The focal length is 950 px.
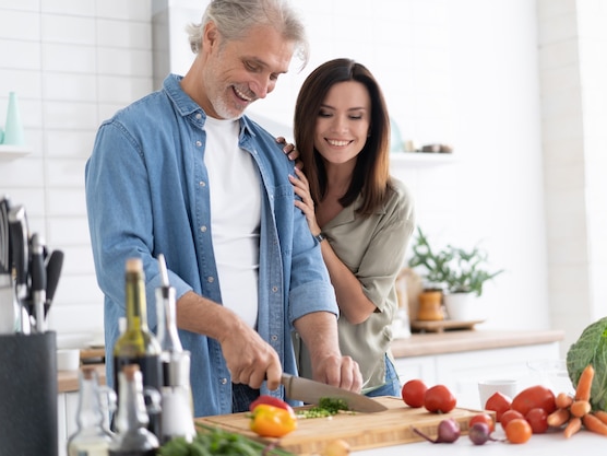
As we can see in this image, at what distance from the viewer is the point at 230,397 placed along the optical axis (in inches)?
80.7

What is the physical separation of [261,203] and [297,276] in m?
0.19

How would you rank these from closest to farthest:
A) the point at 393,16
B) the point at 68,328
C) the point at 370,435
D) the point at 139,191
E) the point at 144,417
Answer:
the point at 144,417 < the point at 370,435 < the point at 139,191 < the point at 68,328 < the point at 393,16

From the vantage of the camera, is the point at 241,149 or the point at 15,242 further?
the point at 241,149

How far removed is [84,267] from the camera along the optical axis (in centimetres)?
359

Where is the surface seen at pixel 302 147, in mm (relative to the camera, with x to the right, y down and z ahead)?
(-1, -218, 2565)

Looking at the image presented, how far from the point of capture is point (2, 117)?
3467 mm

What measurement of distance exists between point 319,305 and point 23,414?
32.6 inches

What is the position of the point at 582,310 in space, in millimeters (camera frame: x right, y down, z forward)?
(1358, 399, 4623)

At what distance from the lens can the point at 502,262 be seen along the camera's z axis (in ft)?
15.3

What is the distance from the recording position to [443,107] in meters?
4.38

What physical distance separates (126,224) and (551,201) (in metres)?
3.26

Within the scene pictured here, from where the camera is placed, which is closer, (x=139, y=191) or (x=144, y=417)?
(x=144, y=417)

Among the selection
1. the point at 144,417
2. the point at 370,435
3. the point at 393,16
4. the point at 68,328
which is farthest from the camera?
the point at 393,16

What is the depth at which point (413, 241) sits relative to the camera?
4323 mm

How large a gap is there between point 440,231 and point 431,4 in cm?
104

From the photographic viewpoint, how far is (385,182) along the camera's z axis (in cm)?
262

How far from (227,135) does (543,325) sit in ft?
9.86

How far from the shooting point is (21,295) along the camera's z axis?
1.39 m

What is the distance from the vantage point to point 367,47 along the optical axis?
13.7 ft

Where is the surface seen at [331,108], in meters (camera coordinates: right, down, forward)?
(0.07, -0.32, 2.56)

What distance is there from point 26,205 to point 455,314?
190 cm

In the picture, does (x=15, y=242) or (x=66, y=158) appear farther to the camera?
(x=66, y=158)
